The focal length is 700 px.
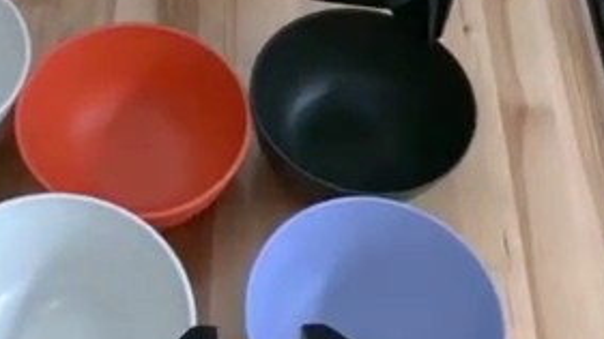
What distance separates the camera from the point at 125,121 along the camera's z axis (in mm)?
505

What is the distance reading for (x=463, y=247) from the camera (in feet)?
1.421

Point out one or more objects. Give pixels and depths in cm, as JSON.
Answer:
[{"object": "lavender bowl", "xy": [379, 303], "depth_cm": 45.4}]

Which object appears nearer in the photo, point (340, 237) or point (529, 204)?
point (340, 237)

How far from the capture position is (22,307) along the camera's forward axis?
384mm

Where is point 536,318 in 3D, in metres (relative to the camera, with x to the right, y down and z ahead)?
(0.160, 0.105, 0.502)

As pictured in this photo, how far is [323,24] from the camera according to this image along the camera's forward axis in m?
0.516

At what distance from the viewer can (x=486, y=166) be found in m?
0.564

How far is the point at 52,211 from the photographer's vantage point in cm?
36.3

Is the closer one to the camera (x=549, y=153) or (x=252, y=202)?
(x=252, y=202)

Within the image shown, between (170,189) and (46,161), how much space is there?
8.8 centimetres

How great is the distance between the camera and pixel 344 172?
51.8 cm

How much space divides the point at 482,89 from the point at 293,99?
174 millimetres

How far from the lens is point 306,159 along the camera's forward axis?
52.1 centimetres

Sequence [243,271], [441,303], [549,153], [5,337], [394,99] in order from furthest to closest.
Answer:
[549,153]
[394,99]
[243,271]
[441,303]
[5,337]

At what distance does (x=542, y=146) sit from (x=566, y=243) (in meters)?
0.085

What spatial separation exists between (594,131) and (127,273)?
40.6cm

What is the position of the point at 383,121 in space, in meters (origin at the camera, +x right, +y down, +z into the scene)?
(0.058, -0.034, 0.534)
